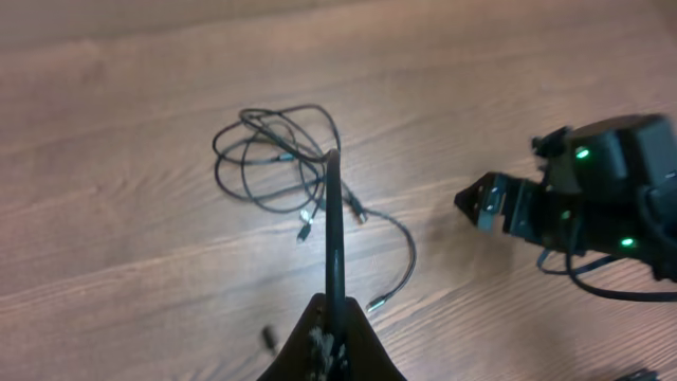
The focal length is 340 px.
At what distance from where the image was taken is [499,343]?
0.52 meters

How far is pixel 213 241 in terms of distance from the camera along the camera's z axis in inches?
19.62

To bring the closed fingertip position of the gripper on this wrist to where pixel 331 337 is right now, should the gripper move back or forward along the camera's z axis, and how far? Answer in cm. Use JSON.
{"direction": "back", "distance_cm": 1.8}

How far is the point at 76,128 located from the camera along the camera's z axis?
0.51m

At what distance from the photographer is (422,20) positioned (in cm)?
65.3

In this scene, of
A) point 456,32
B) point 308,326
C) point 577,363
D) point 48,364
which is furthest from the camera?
point 456,32

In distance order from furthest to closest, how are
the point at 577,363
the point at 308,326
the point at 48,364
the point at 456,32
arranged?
the point at 456,32, the point at 577,363, the point at 48,364, the point at 308,326

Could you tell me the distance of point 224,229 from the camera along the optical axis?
0.51 metres

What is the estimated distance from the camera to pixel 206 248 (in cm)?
49.5

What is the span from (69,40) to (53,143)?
177 mm

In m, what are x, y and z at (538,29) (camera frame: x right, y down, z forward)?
(0.404, -0.329, 0.690)

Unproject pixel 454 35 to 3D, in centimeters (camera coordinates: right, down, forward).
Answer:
(22.0, -29.9, 65.5)

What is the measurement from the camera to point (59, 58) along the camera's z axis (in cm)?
53.7

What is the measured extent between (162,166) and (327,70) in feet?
1.02

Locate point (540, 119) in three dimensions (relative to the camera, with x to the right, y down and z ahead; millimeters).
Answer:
(372, -134, 633)

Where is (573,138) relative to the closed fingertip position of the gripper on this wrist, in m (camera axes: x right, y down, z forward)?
(0.210, -0.081, 0.209)

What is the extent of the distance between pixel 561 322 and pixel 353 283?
340mm

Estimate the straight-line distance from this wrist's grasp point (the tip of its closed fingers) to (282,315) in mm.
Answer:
424

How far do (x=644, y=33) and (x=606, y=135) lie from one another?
2.242ft

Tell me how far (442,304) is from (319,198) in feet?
0.81

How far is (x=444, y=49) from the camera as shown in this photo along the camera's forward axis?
64.4 cm

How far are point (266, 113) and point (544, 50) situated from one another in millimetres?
561

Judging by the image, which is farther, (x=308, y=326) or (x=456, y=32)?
(x=456, y=32)

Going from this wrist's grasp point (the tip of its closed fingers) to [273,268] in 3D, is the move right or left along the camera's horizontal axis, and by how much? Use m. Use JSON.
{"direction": "left", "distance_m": 0.095}

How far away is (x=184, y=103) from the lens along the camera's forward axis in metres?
0.55

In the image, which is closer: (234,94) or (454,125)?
(234,94)
